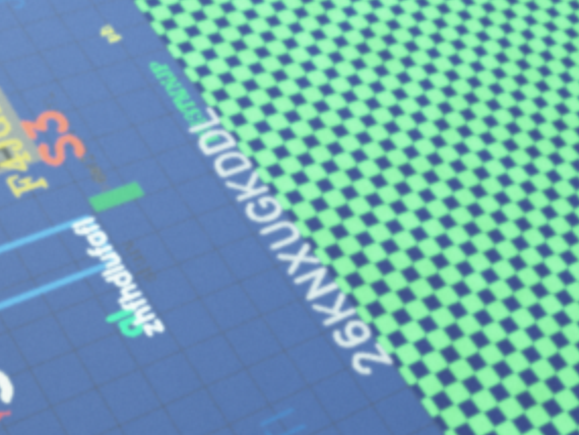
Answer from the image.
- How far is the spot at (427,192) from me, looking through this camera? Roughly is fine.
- 1.62 metres
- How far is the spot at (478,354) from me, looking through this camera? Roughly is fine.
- 1.47 metres
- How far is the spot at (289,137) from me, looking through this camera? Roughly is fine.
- 1.64 metres
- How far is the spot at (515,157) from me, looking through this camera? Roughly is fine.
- 1.69 metres
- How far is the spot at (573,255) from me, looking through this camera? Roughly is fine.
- 1.60 metres
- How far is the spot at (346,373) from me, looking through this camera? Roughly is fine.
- 0.58 metres
